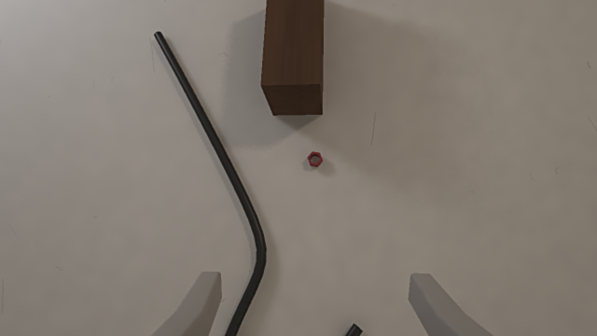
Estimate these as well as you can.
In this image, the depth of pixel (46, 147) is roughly 10.8 in.
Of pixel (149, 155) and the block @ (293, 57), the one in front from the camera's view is the block @ (293, 57).
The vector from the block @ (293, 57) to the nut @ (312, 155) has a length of 2.7 in.
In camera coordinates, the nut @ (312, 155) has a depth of 9.6 in.
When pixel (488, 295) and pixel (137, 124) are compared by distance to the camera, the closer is pixel (488, 295).
